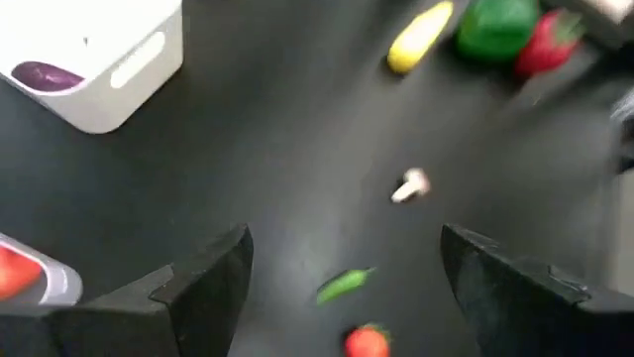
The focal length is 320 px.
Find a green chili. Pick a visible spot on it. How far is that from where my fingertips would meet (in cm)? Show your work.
Where the fingertips would meet: at (349, 237), depth ≈ 11.0 cm
Green chili: at (345, 286), depth ≈ 28.8 cm
Ahead = object depth - fingertip depth = 28.8 - 11.0 = 17.8 cm
Right of the fingertips ≈ 1.3 cm
Down from the fingertips ≈ 7.5 cm
Distance = sqrt(ahead^2 + right^2 + down^2) = sqrt(17.8^2 + 1.3^2 + 7.5^2) = 19.4 cm
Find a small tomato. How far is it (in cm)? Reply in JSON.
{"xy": [368, 342], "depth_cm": 26.6}
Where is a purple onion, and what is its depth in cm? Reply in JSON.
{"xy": [48, 74], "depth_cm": 26.8}
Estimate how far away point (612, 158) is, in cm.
44.8
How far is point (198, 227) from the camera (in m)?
0.287
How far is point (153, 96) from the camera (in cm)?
31.0
